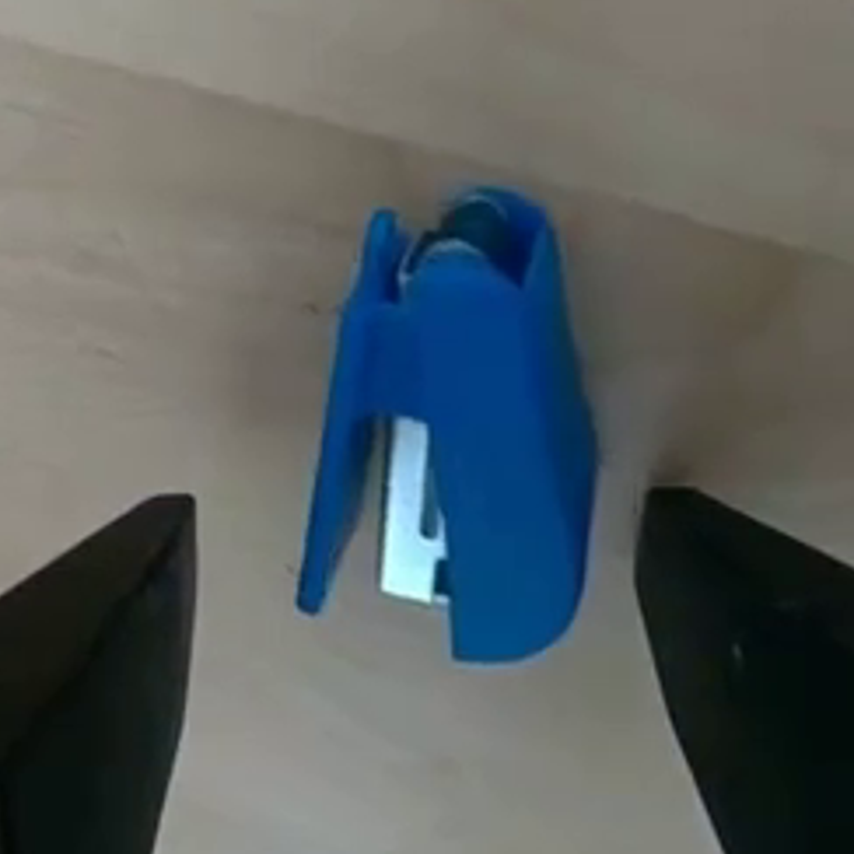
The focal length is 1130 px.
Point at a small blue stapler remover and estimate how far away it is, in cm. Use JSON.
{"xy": [453, 362], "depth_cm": 8.4}
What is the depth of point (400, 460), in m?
0.093
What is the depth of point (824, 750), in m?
0.074
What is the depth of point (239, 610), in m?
0.125
